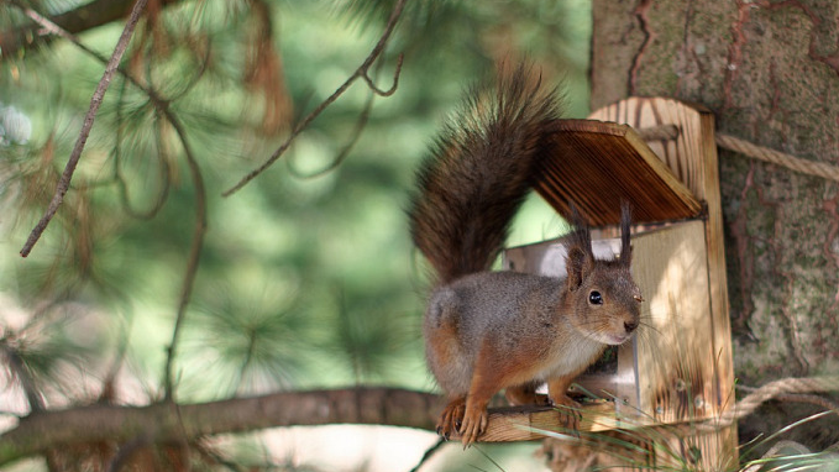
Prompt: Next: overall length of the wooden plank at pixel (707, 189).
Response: The real-world length of the wooden plank at pixel (707, 189) comes to approximately 0.30 m.

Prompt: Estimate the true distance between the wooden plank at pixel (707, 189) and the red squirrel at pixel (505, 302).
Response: The 3D distance between the wooden plank at pixel (707, 189) and the red squirrel at pixel (505, 302) comes to 0.20 m.

